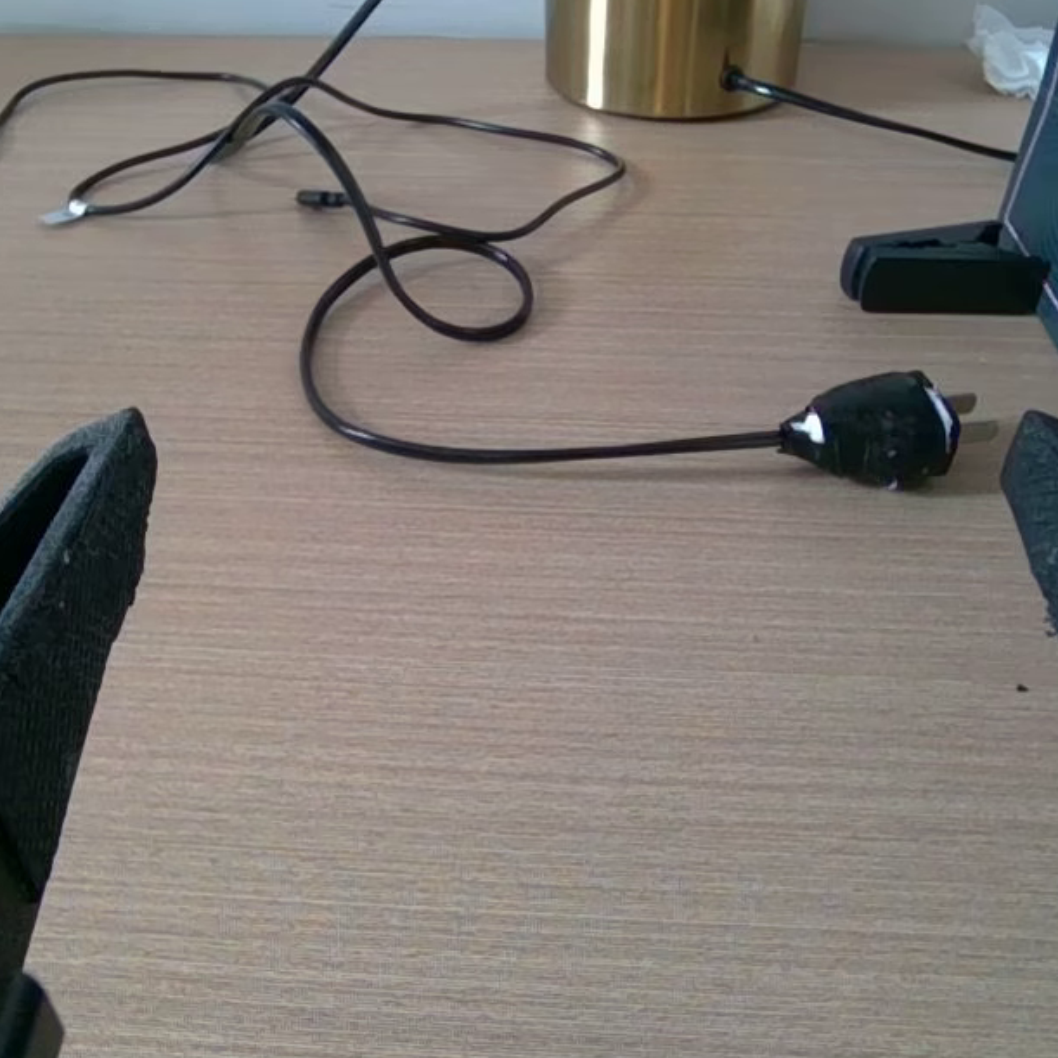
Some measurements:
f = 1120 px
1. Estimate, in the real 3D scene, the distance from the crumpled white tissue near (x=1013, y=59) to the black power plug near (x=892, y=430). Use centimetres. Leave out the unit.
30.0
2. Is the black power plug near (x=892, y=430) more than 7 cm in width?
No
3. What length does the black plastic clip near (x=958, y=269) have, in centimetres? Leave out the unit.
6.6
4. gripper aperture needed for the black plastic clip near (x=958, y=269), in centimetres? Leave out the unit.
2.8
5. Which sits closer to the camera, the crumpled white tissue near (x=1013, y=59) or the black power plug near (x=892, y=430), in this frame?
black power plug
